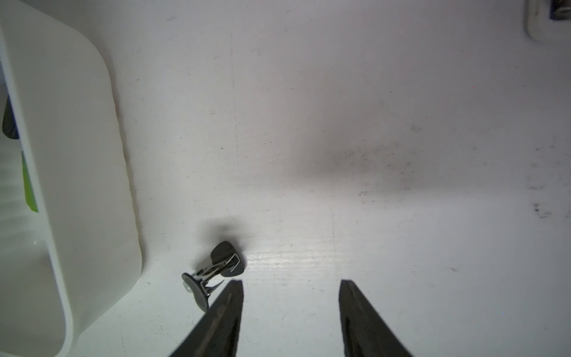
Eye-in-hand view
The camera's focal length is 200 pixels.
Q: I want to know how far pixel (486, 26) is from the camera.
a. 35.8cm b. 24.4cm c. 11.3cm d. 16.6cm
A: c.
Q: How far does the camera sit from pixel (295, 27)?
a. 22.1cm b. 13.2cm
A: b.
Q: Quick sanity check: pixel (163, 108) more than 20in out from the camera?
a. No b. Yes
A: a.
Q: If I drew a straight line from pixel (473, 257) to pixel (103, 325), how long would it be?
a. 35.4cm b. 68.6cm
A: a.
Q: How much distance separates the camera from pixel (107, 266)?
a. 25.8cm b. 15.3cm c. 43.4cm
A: b.
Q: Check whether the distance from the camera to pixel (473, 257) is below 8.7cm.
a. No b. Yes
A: a.
